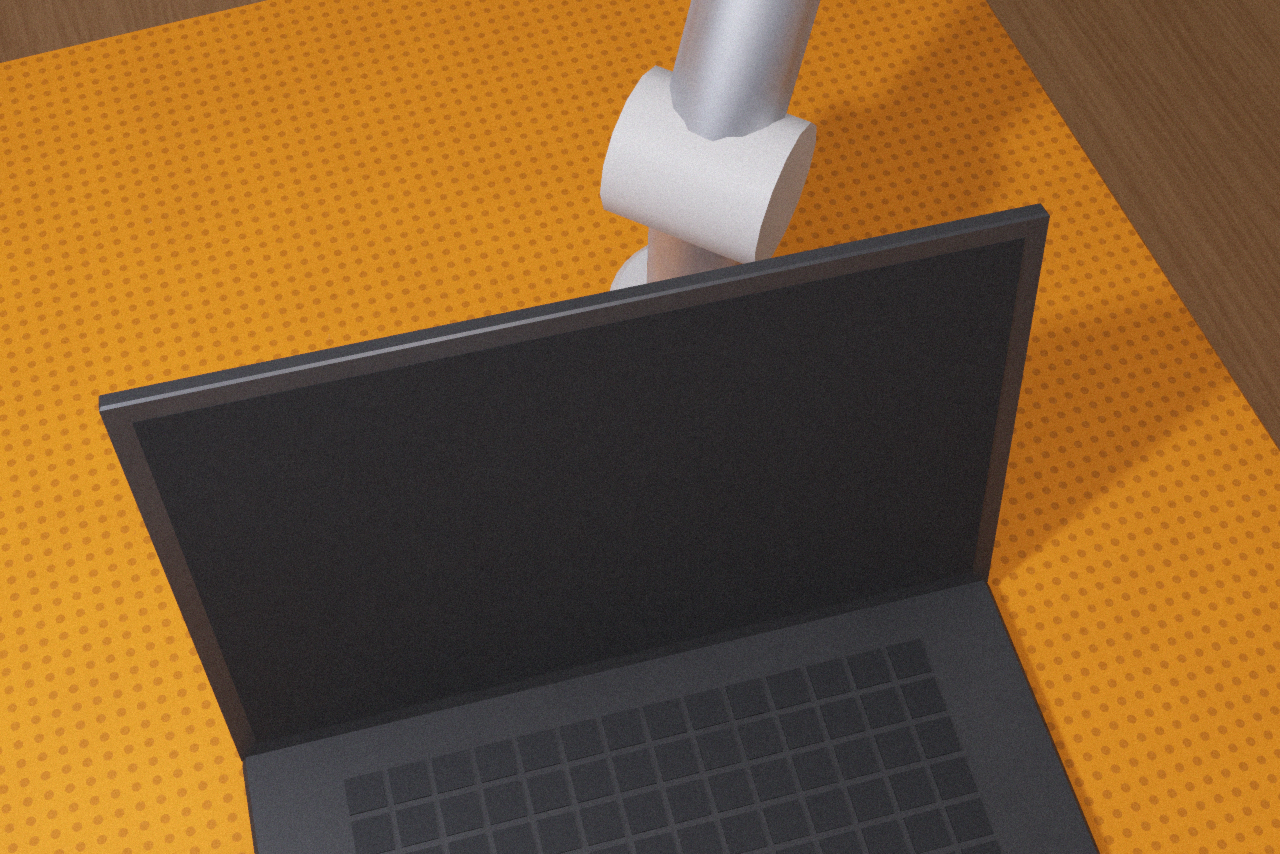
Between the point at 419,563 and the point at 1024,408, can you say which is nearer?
the point at 419,563

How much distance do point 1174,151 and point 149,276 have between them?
1402mm

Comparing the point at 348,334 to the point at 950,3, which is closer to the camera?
the point at 348,334

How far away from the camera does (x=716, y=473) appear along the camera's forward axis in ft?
2.071

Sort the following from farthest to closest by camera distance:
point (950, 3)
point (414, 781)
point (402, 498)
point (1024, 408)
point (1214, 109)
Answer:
point (1214, 109)
point (950, 3)
point (1024, 408)
point (414, 781)
point (402, 498)

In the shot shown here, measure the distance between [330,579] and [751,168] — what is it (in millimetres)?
241

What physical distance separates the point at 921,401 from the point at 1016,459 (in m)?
0.164

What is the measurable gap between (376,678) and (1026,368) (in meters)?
0.366

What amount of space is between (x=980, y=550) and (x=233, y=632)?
32.9cm

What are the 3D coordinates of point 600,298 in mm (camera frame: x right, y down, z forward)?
(-14, -46, 559)

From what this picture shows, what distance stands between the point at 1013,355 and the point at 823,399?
0.263ft

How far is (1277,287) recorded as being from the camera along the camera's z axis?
1.774 metres

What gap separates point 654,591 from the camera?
0.673 metres

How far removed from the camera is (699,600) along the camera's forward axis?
2.248 feet

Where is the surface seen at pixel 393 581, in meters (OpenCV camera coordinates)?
(-0.098, 0.062, 0.626)

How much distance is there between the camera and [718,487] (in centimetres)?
63.7

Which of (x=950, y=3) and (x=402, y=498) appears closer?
(x=402, y=498)

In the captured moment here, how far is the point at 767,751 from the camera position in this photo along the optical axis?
2.246 feet

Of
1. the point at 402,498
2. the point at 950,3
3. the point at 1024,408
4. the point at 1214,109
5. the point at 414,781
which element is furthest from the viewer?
the point at 1214,109

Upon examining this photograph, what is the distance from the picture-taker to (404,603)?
0.637 meters

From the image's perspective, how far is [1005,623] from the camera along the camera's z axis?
73.2cm

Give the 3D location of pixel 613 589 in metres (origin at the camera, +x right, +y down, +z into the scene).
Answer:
(-0.011, 0.069, 0.665)

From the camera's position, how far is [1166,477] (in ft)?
2.538
